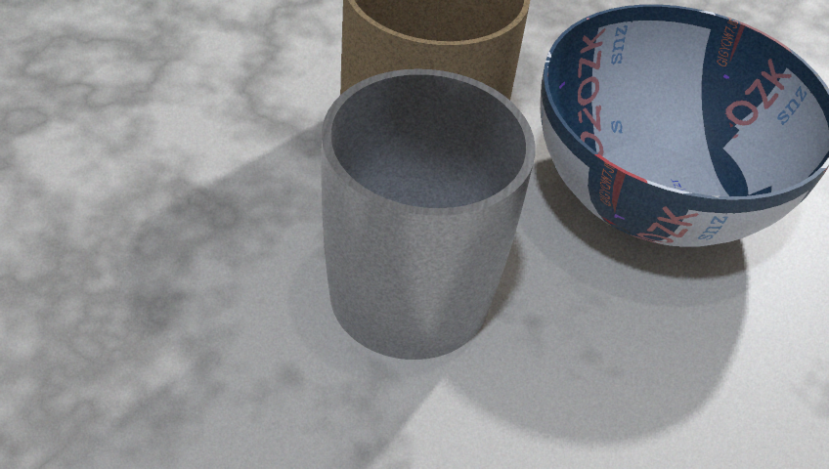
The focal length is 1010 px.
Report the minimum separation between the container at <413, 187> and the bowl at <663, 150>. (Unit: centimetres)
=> 2.3
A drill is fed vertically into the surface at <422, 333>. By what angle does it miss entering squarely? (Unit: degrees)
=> 85
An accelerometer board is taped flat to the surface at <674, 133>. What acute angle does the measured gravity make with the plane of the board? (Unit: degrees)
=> 50
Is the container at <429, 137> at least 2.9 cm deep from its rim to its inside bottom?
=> Yes
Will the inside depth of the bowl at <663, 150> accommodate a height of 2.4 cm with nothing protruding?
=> Yes
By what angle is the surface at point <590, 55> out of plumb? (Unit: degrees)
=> 15
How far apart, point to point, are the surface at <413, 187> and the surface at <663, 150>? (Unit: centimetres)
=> 10.1
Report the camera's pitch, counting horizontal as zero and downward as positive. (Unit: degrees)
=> 48
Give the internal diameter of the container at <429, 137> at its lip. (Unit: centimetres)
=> 5.0
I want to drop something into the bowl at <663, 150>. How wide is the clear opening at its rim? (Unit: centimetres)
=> 8.8
